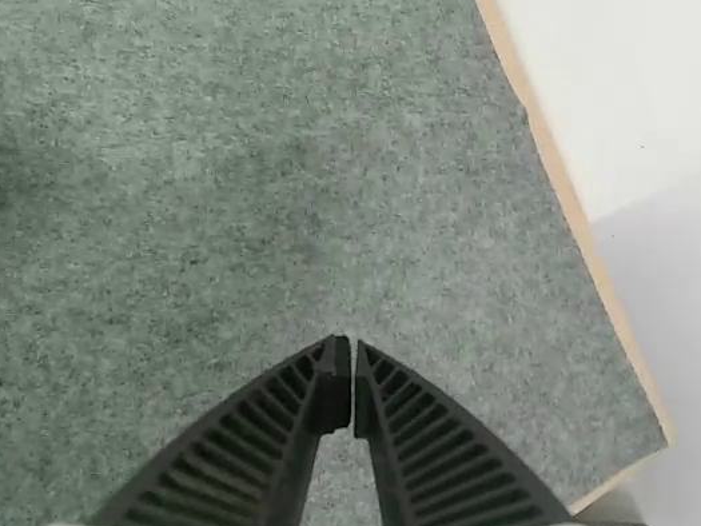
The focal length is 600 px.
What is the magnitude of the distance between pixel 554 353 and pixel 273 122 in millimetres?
267

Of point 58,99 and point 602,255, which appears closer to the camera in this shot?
point 58,99

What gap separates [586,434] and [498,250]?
152mm

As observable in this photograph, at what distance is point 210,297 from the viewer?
1.165 feet

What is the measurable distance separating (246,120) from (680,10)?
0.313 m

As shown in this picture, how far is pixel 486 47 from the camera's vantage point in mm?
508

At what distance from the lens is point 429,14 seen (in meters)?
0.492

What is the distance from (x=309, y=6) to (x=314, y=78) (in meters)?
0.060

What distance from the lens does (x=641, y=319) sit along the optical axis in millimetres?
487

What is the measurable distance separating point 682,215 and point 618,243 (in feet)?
0.191

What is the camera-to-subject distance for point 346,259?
1.306ft

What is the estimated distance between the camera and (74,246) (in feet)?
1.094

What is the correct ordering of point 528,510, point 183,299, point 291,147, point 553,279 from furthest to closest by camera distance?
point 553,279 > point 291,147 > point 183,299 > point 528,510

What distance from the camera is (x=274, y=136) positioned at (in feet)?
1.316

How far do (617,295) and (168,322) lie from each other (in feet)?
1.179

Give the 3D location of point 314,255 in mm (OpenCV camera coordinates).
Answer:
(-23, -5, 389)

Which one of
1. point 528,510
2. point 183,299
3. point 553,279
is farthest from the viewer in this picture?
point 553,279

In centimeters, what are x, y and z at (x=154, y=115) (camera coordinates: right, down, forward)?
(-11.8, -8.9, 37.2)

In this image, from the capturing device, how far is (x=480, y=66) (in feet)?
1.637

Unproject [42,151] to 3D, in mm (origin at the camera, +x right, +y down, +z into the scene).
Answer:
(-167, -61, 340)

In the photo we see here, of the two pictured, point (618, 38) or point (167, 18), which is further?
point (618, 38)

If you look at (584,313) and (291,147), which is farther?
(584,313)

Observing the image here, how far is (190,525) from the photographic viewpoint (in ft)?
0.270
